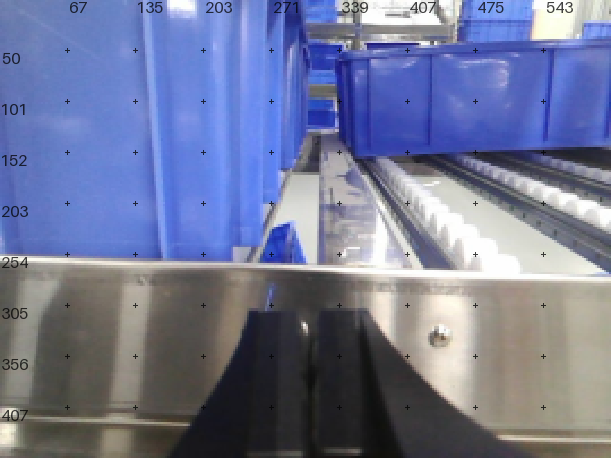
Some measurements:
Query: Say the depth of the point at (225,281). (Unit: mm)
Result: 197 millimetres
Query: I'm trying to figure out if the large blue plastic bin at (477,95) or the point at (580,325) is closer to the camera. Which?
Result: The point at (580,325)
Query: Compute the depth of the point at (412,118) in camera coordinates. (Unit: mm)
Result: 774 millimetres
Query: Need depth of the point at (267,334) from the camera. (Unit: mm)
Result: 95 millimetres
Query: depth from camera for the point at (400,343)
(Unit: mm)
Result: 197 millimetres
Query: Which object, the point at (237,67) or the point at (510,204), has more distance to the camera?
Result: The point at (510,204)
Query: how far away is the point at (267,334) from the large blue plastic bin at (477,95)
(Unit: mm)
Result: 761 millimetres
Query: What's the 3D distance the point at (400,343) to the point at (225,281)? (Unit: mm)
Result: 78 millimetres
